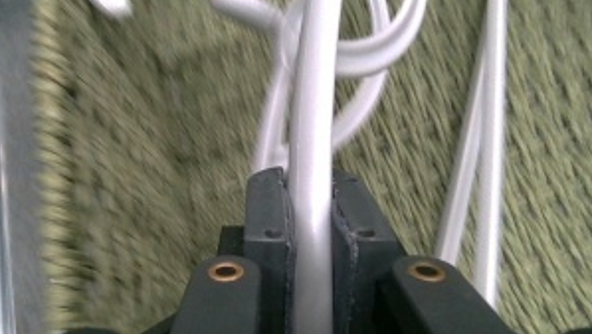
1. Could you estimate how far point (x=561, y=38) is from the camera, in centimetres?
22.8 cm
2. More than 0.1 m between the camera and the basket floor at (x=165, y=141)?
yes
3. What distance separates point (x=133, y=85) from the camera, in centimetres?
17.4 cm
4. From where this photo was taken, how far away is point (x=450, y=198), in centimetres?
20.0 cm
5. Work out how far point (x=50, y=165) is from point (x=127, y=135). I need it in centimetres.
5.4 cm
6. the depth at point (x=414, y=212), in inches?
8.0 in
